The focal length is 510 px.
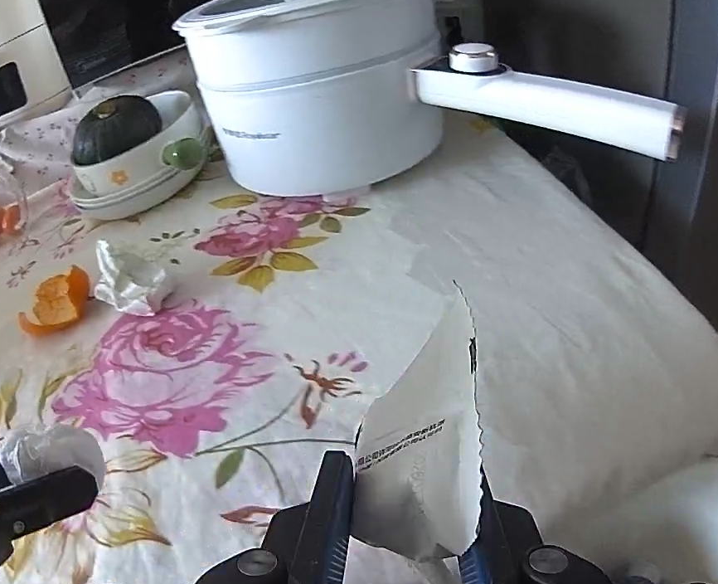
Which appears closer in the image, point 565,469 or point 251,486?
point 565,469

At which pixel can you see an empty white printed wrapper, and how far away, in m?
[432,448], 0.105 m

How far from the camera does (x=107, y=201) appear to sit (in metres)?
0.460

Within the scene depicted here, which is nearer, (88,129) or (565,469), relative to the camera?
(565,469)

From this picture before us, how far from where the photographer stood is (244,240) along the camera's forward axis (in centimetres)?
42.3

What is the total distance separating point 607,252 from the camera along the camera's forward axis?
0.328 m

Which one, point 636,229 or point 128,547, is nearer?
point 128,547

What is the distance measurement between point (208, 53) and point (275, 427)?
28.9 cm

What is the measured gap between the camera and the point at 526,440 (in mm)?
238

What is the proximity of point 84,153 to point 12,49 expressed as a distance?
317 mm

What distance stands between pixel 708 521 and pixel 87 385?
1.475 ft

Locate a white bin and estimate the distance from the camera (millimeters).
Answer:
(714, 549), 255 millimeters

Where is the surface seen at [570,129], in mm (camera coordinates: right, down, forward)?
(145, -116, 322)

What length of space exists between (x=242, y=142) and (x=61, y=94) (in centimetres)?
45.2

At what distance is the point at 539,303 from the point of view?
306 mm

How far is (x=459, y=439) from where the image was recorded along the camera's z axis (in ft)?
0.330

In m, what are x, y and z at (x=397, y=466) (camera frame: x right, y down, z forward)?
(0.008, 0.039, 0.109)

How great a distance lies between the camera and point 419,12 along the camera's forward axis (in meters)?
0.362

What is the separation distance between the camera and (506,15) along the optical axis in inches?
27.66
